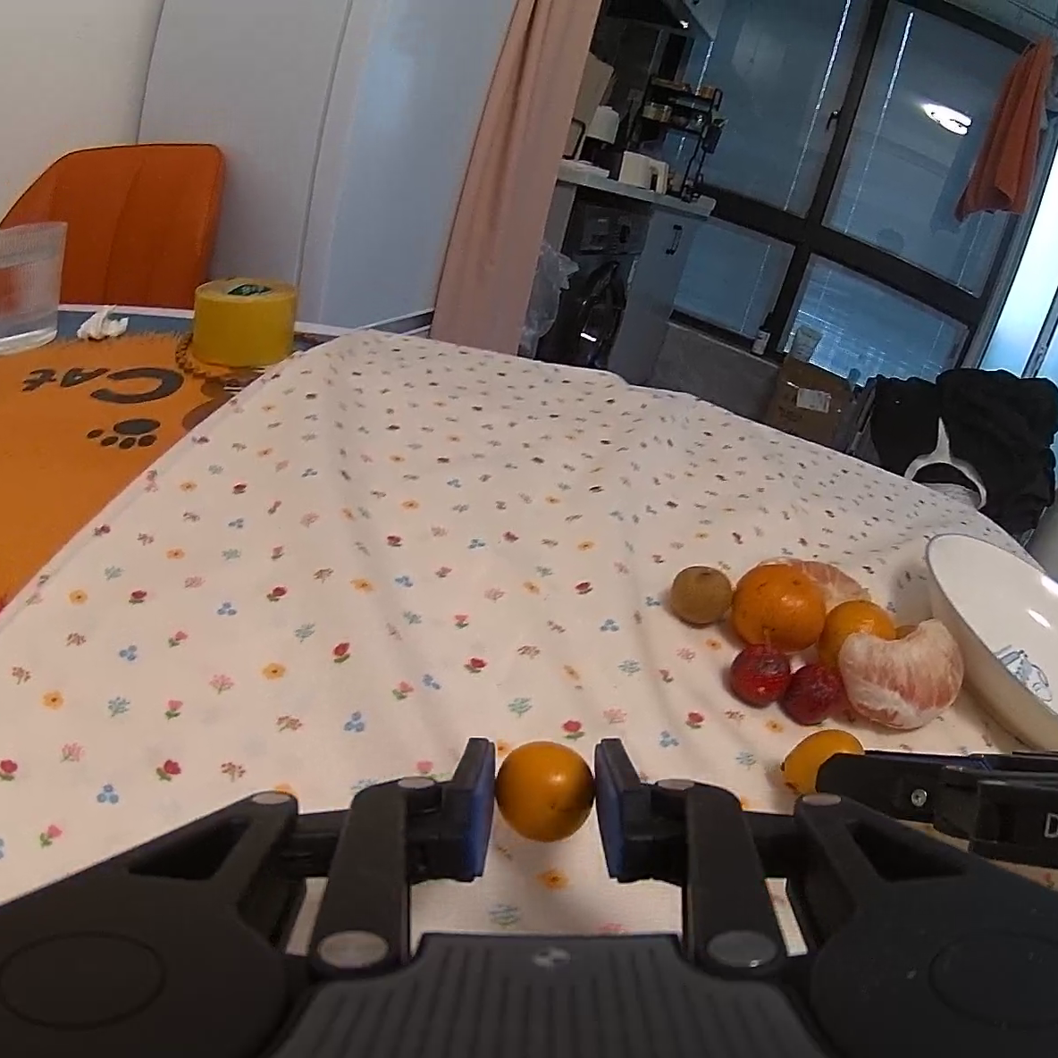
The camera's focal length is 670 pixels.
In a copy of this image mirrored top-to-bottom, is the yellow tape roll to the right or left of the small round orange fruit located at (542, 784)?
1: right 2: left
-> 2
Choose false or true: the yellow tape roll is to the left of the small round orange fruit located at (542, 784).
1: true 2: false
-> 1
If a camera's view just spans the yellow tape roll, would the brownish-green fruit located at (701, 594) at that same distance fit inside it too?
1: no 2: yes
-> 2
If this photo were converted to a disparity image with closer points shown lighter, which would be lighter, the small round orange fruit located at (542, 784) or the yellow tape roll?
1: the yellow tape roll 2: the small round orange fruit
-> 2
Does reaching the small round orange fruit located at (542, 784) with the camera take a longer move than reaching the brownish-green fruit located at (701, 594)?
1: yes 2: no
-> 2
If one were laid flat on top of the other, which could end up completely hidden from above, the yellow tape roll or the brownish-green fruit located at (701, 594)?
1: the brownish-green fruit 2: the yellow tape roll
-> 1
